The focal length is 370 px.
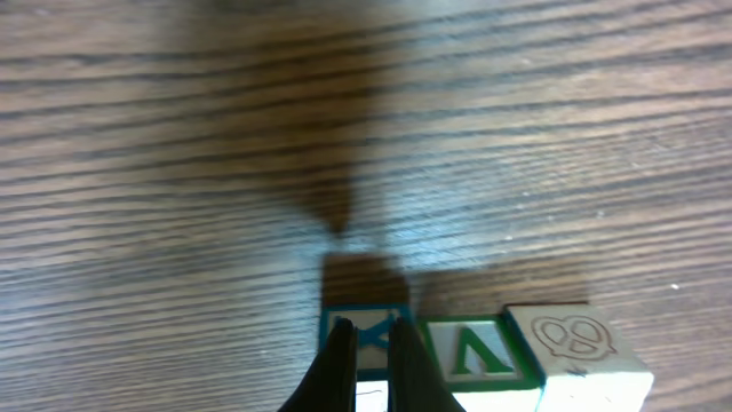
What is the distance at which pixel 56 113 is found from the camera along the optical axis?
0.294ft

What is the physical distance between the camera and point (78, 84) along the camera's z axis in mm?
87

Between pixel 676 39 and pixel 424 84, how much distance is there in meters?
0.063

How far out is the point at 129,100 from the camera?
0.089 m

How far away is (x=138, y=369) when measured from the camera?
0.419 feet

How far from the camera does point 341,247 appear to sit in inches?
4.38

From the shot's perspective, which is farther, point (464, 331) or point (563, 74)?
point (464, 331)

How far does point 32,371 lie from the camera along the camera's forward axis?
0.125 m

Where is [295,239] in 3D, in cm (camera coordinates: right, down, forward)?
(-2.1, 1.0, 10.9)

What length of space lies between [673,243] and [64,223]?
184 millimetres

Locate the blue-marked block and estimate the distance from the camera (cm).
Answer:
(365, 317), 11.6 cm

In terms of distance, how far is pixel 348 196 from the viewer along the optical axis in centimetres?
10.4

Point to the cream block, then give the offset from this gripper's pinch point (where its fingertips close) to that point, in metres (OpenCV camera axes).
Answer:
[569,341], offset (0.061, 0.007, 0.015)

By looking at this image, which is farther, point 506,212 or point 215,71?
point 506,212

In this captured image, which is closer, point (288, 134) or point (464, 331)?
point (288, 134)

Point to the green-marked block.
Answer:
(475, 350)

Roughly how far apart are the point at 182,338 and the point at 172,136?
69 mm

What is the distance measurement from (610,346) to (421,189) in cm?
7.3

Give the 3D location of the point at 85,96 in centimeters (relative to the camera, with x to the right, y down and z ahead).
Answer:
(-6.8, -2.6, 8.8)

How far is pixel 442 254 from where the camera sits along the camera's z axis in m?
0.115
